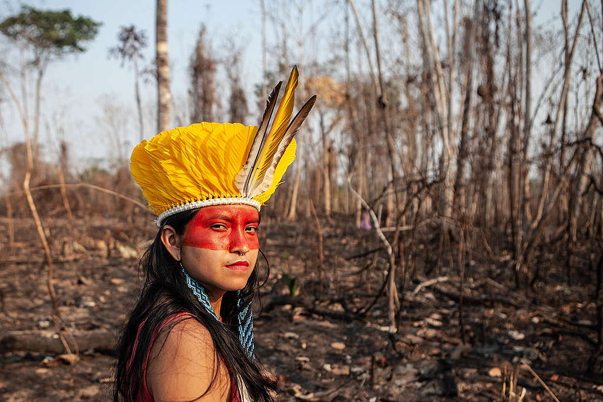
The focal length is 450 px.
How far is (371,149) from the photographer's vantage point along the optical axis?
1116cm

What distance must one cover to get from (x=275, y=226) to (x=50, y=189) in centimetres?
635

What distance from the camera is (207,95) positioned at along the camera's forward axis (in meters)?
10.8

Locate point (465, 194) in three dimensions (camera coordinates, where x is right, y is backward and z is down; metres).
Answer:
(1.79, -4.91, -0.07)

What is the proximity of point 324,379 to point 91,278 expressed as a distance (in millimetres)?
3815

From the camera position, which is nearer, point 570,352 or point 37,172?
point 570,352

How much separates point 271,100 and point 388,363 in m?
2.70

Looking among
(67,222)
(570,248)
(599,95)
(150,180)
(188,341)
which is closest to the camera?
(188,341)

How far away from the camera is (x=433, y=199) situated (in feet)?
11.1

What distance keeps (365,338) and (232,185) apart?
2.94 meters

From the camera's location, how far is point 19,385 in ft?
10.2

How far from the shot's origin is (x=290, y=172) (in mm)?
13141

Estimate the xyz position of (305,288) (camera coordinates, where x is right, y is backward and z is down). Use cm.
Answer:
(4, -511, 99)

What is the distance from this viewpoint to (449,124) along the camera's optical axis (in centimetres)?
687

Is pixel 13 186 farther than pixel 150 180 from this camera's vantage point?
Yes

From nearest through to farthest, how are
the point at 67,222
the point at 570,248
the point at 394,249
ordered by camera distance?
the point at 394,249 → the point at 570,248 → the point at 67,222

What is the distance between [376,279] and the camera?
18.3 ft

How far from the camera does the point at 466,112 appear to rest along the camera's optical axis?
5121mm

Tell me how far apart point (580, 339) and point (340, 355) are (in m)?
1.99

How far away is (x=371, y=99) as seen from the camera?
48.0 ft

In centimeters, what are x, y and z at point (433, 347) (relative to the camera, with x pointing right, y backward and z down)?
(107, -367, 119)

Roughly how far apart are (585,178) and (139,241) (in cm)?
785

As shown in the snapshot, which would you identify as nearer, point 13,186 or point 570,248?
point 570,248
